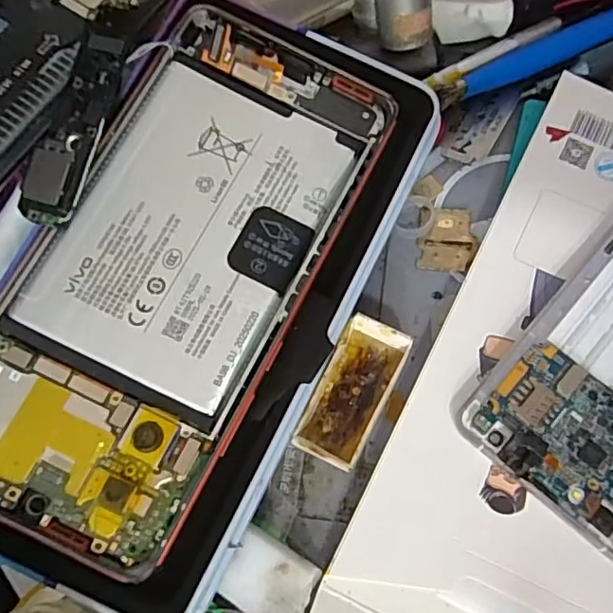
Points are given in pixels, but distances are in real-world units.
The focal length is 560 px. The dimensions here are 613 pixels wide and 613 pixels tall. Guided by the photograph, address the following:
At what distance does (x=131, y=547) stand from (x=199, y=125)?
0.125 m

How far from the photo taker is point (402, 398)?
18.8 cm

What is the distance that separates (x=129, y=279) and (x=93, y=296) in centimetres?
1.1

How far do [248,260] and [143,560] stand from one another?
0.289ft

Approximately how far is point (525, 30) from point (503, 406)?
153 millimetres

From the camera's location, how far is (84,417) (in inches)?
6.20

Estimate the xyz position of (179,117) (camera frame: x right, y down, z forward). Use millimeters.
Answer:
(-38, -57, 182)

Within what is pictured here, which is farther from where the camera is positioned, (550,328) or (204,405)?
(550,328)

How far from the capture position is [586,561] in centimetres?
15.6

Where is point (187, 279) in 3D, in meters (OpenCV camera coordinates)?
(-0.034, -0.007, 0.167)

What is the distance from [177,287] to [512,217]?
0.390 feet

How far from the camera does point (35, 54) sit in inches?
7.60

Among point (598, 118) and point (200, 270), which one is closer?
point (200, 270)

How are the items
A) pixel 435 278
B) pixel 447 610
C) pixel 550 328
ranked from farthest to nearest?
1. pixel 435 278
2. pixel 550 328
3. pixel 447 610

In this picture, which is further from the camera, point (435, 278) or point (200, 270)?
point (435, 278)

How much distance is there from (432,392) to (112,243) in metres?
0.108

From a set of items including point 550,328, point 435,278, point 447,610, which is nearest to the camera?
point 447,610

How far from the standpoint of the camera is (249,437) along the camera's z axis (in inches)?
6.39

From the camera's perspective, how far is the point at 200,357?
160 millimetres

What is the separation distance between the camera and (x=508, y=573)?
0.516 ft

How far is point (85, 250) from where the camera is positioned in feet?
0.555

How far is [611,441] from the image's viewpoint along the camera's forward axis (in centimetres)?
16.1

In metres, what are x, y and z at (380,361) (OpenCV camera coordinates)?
(0.025, 0.019, 0.183)
